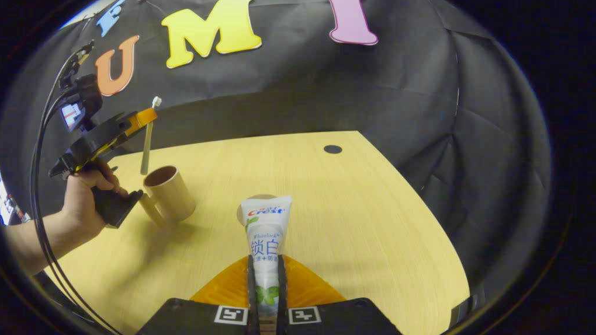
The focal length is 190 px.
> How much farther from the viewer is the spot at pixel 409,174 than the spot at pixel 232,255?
Roughly 47.9 cm.
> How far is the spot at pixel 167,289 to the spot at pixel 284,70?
Roughly 65.5 cm.
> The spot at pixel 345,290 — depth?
Roughly 18.5 cm.
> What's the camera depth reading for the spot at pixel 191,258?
Roughly 21.4 cm.
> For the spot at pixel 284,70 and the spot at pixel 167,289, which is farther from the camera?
The spot at pixel 284,70.
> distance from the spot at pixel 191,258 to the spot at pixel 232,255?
Roughly 6.6 cm.
